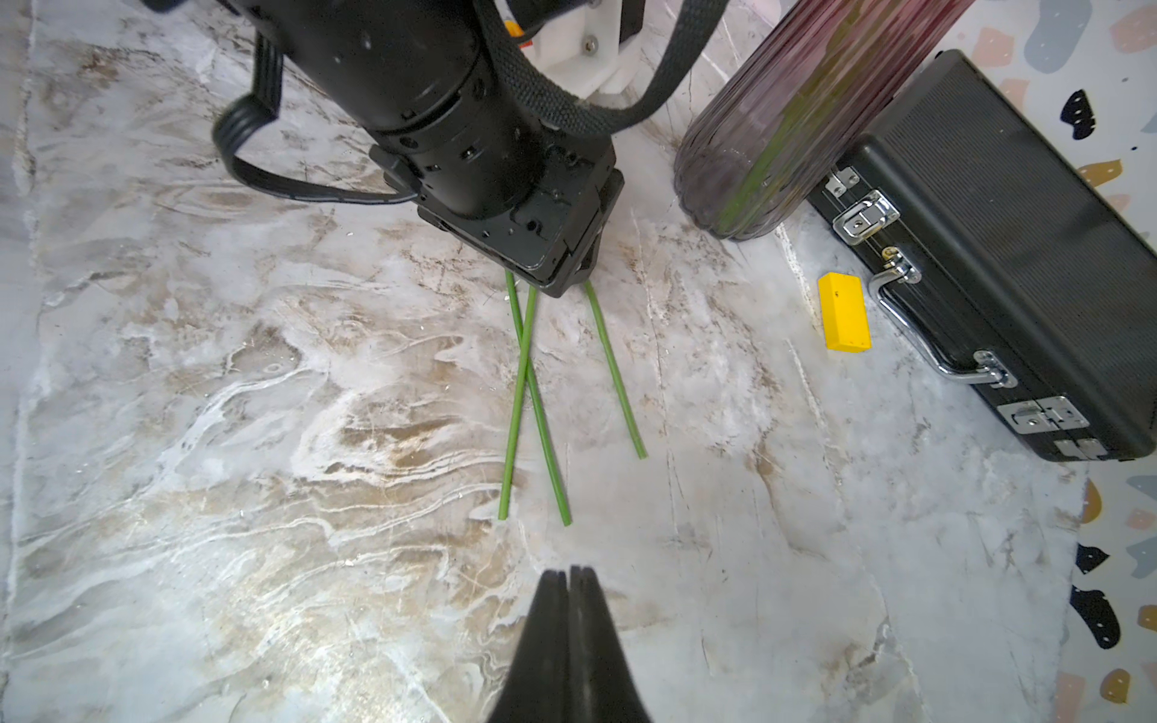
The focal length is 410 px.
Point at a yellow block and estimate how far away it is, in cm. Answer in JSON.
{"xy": [841, 292], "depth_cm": 33.2}
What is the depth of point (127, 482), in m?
0.210
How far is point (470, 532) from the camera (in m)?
0.240
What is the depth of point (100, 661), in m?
0.191
